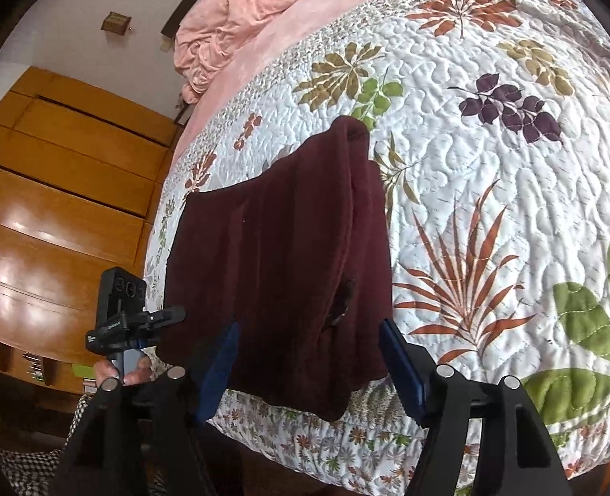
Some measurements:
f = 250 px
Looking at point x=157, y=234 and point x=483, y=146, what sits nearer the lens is point x=483, y=146.
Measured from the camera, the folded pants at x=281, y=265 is 6.1 in away.
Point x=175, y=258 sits 11.1 in from the camera.
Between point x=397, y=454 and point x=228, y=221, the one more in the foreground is point x=397, y=454.
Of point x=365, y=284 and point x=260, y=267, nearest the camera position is point x=365, y=284.
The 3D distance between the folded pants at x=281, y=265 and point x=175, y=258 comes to 7.7 in.
